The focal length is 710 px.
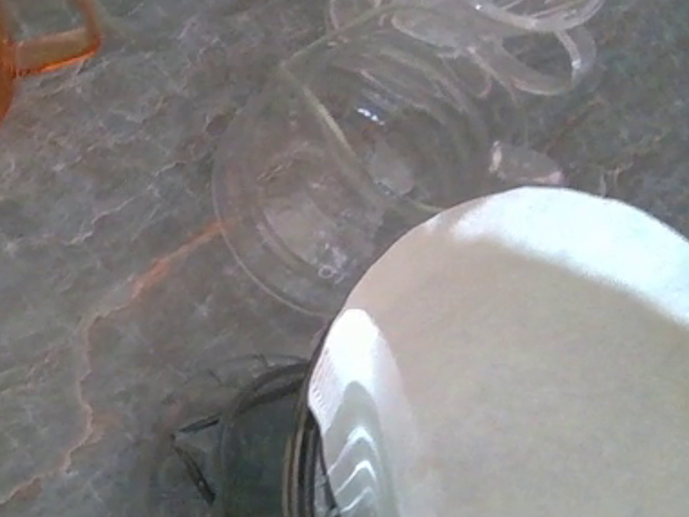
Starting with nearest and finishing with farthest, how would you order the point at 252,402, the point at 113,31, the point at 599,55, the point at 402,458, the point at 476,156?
1. the point at 402,458
2. the point at 252,402
3. the point at 113,31
4. the point at 476,156
5. the point at 599,55

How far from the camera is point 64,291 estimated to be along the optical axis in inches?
10.47

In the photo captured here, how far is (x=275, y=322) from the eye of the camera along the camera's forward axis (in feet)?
0.985

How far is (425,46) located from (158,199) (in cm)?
17.2

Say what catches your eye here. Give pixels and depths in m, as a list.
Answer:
- white paper filter (559, 362): 0.150 m

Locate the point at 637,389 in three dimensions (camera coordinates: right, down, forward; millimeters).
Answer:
(59, 27, 151)

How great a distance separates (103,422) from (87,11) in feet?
0.483

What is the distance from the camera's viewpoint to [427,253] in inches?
4.83

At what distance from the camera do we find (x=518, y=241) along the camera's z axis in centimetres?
13.6

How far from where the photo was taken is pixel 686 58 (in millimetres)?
473

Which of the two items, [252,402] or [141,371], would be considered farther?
[141,371]

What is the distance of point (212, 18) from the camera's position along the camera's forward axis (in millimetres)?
335

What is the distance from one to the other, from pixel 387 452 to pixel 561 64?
0.362 meters

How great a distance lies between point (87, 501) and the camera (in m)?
0.246

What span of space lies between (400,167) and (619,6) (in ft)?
0.677

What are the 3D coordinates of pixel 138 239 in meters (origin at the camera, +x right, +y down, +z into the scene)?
(-0.085, -0.008, 0.285)

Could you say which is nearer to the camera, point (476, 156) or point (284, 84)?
point (284, 84)

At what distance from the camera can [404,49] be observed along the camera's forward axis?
0.378 metres
